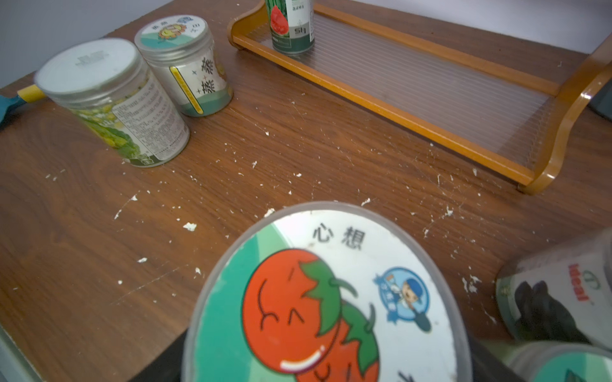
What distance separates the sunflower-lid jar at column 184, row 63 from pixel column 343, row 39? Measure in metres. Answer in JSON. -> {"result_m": 0.281}
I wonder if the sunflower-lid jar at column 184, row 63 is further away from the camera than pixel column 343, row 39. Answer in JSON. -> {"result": false}
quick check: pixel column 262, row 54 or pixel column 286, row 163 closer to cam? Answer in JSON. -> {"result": "pixel column 286, row 163"}
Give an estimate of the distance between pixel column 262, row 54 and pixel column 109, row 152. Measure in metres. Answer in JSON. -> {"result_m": 0.260}
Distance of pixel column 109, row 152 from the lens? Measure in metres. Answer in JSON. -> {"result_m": 0.285}
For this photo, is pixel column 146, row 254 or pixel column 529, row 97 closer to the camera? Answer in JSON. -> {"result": "pixel column 146, row 254"}
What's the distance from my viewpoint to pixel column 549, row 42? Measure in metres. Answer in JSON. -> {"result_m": 0.400}
